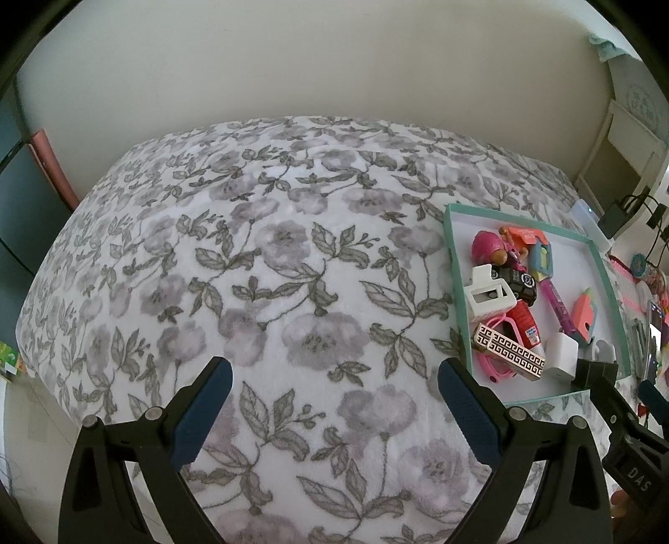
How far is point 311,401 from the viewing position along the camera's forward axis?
20.5 centimetres

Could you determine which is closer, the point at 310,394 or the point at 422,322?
the point at 310,394

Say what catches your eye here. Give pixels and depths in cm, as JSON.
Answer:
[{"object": "teal-rimmed tray", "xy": [454, 268], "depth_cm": 25.2}, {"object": "patterned bar", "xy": [512, 354], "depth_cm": 18.0}, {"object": "pink-haired doll", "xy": [487, 247], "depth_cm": 23.6}, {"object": "black toy car", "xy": [519, 280], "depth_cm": 22.1}, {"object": "floral blanket", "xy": [259, 268], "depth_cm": 27.8}]

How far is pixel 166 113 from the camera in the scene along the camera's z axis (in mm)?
497

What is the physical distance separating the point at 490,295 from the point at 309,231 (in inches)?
8.46

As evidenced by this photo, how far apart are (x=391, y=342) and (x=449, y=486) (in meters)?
0.15

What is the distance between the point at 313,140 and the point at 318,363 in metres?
0.39

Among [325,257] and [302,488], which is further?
[325,257]

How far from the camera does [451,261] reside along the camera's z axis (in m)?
0.27

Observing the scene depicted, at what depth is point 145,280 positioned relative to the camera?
276 millimetres

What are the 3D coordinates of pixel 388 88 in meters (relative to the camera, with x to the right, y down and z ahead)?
(0.117, -0.427, 0.419)

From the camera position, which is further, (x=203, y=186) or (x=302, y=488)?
(x=203, y=186)

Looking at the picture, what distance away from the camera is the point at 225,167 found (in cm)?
39.5

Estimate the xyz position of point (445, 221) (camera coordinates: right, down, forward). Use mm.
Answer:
(137, -82, 288)

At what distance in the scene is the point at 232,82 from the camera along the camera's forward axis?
1.440ft

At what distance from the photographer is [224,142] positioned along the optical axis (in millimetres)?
452

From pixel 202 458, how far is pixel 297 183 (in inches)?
14.30

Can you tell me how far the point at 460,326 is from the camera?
0.736 ft
